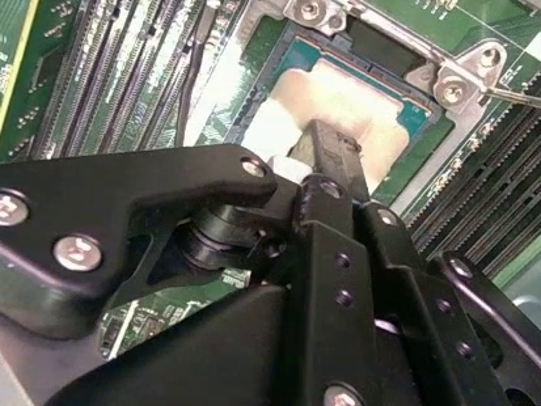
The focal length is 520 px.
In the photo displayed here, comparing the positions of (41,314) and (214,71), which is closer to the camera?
(41,314)

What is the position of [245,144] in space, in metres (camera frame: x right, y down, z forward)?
(-0.007, -0.018, 0.157)

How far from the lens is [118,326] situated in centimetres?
21.5

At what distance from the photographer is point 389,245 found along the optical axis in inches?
4.49

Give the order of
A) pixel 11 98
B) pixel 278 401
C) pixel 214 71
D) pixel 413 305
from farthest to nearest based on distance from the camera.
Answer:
pixel 214 71
pixel 11 98
pixel 413 305
pixel 278 401

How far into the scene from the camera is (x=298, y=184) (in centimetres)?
12.7

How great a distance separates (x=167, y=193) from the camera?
0.297 feet

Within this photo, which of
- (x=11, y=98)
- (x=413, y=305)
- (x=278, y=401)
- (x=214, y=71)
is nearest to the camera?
(x=278, y=401)

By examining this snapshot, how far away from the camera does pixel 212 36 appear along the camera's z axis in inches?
5.68

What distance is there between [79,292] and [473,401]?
0.06 metres

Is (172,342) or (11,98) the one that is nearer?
(172,342)

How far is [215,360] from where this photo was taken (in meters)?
0.07

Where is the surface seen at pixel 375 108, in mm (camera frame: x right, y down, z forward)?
(30, -27, 147)

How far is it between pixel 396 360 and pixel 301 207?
0.04 meters

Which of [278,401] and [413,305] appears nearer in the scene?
[278,401]

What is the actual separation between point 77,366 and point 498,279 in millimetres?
162

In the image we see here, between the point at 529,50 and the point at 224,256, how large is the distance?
0.342 feet

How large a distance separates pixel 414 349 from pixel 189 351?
0.130ft

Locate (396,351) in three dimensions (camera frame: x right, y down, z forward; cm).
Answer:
(2.1, 2.5, 8.8)

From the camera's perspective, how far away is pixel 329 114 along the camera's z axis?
0.489 ft

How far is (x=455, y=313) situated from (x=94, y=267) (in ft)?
0.20

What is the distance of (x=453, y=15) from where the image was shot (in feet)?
0.45

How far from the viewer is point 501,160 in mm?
161
